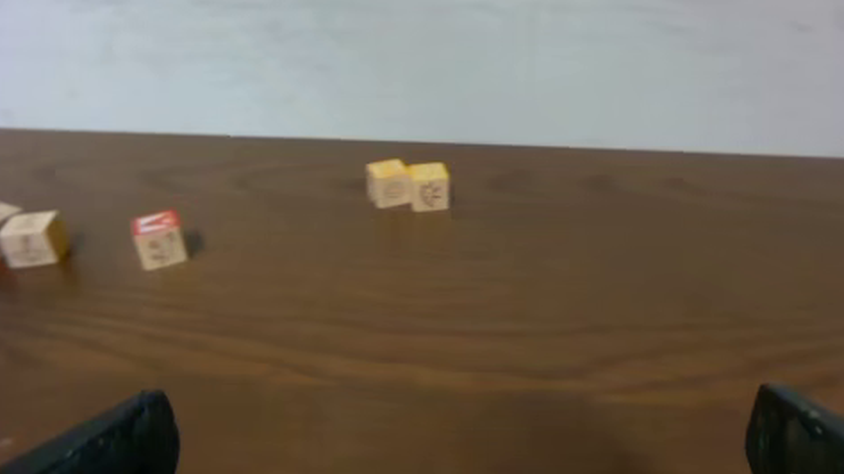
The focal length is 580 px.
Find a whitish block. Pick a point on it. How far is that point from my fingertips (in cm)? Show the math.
Where the fingertips would meet: pixel (448, 438), depth ≈ 9.5 cm
Whitish block: pixel (33, 236), depth ≈ 39.7 cm
Forward = object depth − fingertip depth = 39.7 − 9.5 = 30.2 cm
Right of the fingertips ≈ -28.8 cm
Down from the fingertips ≈ -2.8 cm
Total distance = √(forward² + right² + down²) = √(30.2² + (-28.8)² + (-2.8)²) = 41.8 cm
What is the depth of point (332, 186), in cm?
52.0
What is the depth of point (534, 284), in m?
0.40
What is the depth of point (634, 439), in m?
0.29
